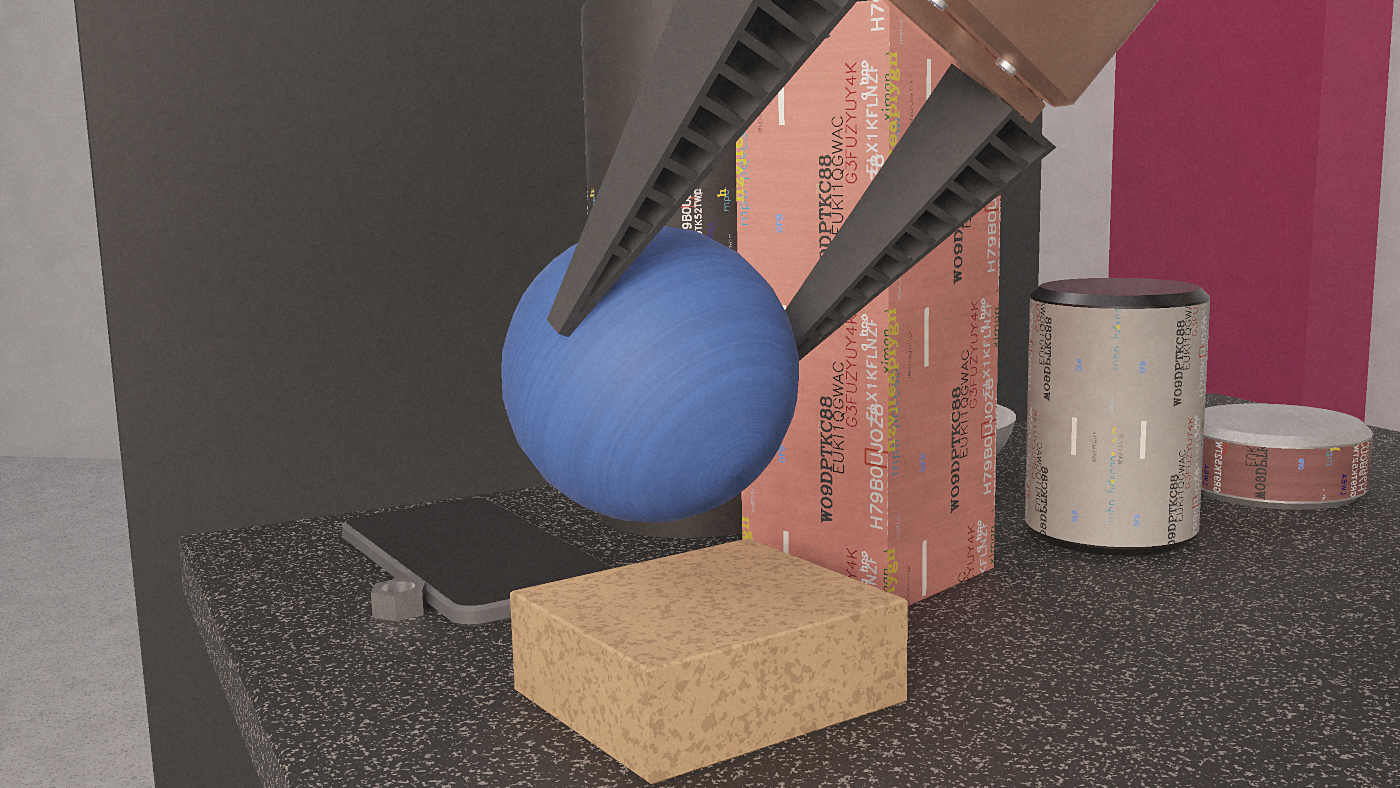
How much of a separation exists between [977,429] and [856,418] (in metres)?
0.063

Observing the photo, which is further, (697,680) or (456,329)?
(456,329)

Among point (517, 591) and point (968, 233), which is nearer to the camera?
point (517, 591)

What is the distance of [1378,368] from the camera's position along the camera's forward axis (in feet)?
9.520

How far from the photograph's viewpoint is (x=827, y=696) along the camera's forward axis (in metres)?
0.423

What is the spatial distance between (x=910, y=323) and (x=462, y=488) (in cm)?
46.8

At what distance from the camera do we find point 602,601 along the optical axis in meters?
0.440

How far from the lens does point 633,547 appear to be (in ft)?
2.011

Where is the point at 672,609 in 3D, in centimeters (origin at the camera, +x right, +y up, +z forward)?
(-0.9, -6.7, 43.1)

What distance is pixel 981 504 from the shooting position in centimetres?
55.9

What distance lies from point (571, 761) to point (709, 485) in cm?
14.8

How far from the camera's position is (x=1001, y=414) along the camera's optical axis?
2.348 ft

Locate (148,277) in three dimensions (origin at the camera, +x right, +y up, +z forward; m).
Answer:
(-0.317, 0.067, 0.801)

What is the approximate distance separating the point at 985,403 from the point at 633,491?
290 mm

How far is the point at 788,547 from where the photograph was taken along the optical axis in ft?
1.800

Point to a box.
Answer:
[707,654]

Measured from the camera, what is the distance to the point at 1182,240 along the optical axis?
9.104 feet

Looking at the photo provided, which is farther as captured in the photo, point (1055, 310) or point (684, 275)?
point (1055, 310)

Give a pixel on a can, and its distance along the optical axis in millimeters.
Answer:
(1116, 414), 572 millimeters
